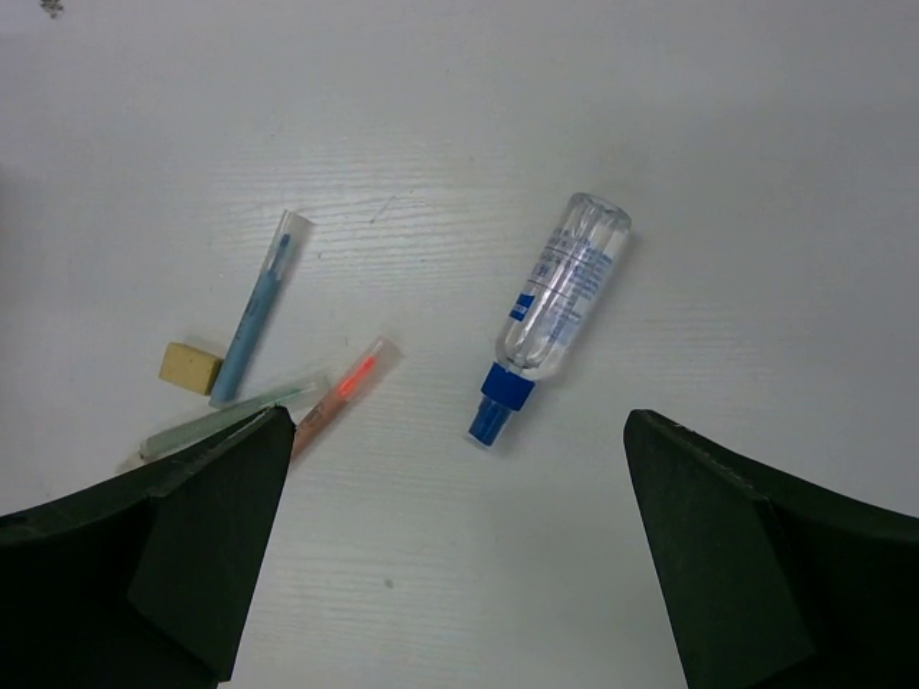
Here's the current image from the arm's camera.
**Were this image turned on its side clockwise, would the orange pen at (346,389) be shown below or above the beige eraser?**
below

**To carry something from the blue cap at (507,388) over to the beige eraser, which direction in the camera image does the arm travel, right or left?**
left

**Which edge of the image, right or left, is the orange pen at (346,389) closer to than the gripper is?**
left

**Is the horizontal gap from the blue pen at (262,307) to the left edge bigger than half the image width?**
no

**To slide the blue pen at (262,307) to the horizontal centre of the photo, which way should it move, right or left?**
right

